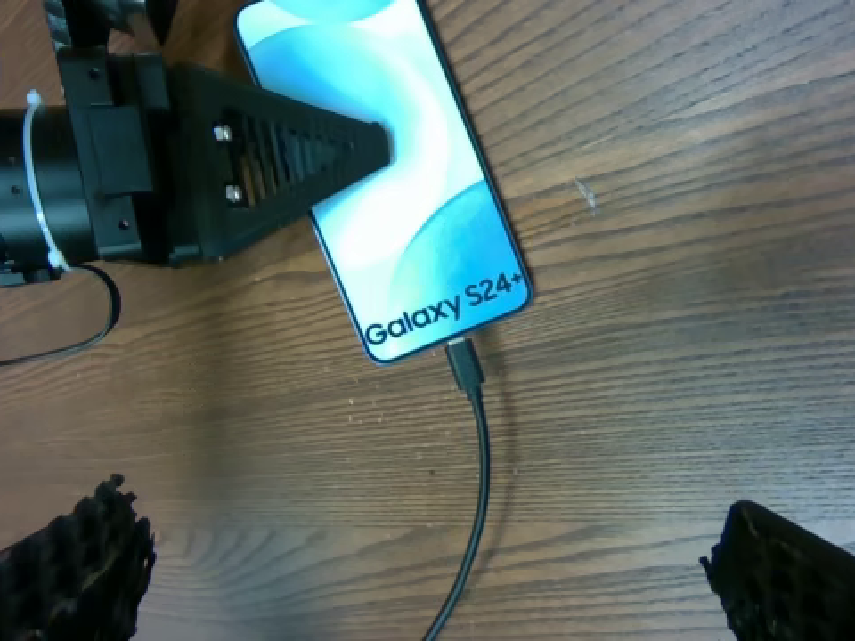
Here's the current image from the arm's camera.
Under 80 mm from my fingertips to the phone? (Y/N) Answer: N.
